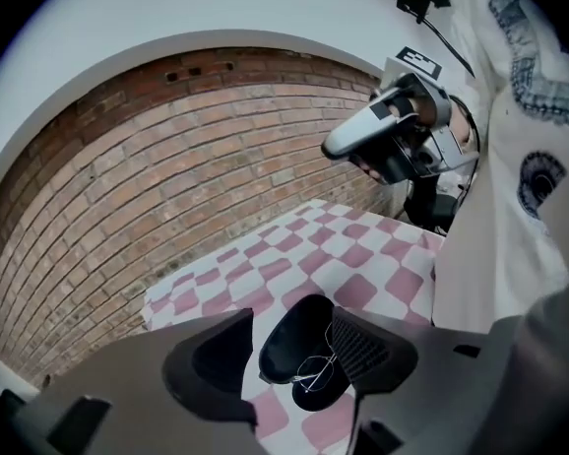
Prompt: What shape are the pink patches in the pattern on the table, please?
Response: Roughly square

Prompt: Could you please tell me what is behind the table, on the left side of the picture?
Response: A brick wall

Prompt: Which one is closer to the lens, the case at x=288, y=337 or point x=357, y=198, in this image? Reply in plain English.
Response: the case at x=288, y=337

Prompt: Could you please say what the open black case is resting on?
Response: The open black case is on the pink and white checkered surface.

